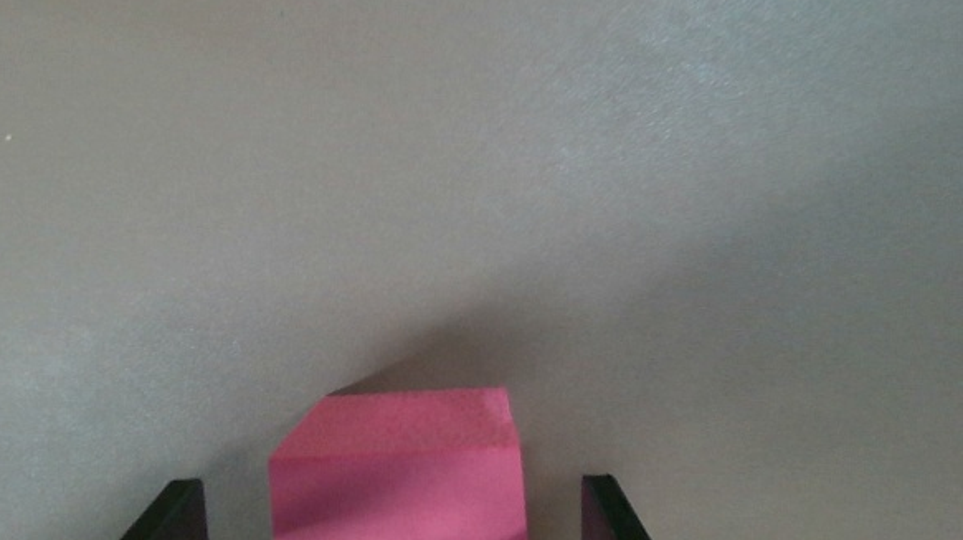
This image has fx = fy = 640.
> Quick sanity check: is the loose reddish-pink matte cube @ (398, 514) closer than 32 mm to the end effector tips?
Yes.
